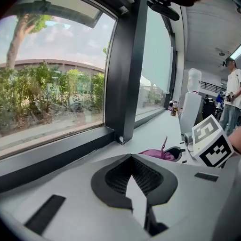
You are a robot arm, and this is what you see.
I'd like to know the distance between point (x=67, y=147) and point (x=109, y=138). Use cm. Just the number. 15.5
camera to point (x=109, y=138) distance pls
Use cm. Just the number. 28.8
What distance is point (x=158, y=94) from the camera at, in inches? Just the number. 36.7
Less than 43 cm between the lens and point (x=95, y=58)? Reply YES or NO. YES
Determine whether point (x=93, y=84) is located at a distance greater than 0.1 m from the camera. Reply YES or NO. YES
